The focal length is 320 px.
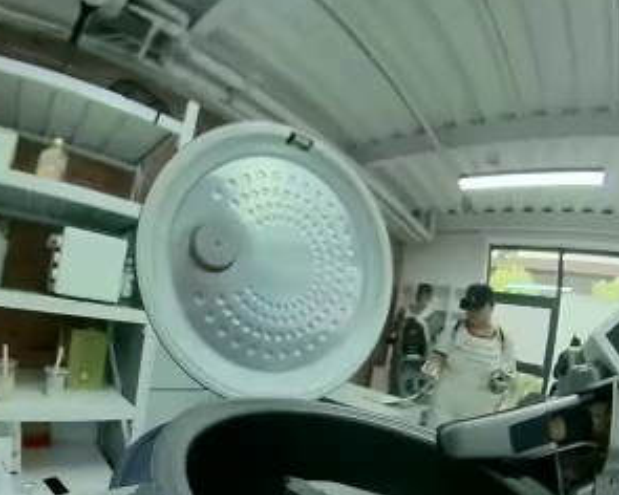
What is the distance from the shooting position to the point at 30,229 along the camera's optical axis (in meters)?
1.255

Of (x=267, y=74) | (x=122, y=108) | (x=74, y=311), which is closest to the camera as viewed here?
(x=74, y=311)

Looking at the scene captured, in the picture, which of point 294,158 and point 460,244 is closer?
point 294,158

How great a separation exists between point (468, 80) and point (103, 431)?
10.562 feet

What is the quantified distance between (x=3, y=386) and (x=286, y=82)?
8.747ft

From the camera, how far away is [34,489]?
0.702 m

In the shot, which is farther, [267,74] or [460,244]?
[460,244]

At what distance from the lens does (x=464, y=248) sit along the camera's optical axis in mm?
4412

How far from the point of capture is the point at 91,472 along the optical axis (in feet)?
3.243

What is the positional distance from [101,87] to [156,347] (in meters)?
1.620

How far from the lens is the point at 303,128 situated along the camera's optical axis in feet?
7.939

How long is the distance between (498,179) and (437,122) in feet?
2.210

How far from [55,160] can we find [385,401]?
198.0cm

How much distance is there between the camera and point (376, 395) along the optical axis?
1829 millimetres

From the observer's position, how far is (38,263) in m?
1.272

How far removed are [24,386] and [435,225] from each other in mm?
4723

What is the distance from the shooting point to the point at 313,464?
17.1 centimetres

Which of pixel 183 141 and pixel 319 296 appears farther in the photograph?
pixel 183 141

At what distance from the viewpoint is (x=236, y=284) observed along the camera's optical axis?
27.1 centimetres

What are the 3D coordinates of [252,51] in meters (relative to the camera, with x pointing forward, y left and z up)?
(2.165, 0.325, 1.394)

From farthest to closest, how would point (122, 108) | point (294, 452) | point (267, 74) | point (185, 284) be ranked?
point (267, 74) → point (122, 108) → point (185, 284) → point (294, 452)

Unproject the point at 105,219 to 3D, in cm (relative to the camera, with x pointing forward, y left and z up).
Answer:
(121.5, 86.0, 16.2)

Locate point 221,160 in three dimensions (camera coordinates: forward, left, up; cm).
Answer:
(27.9, 7.4, 7.9)
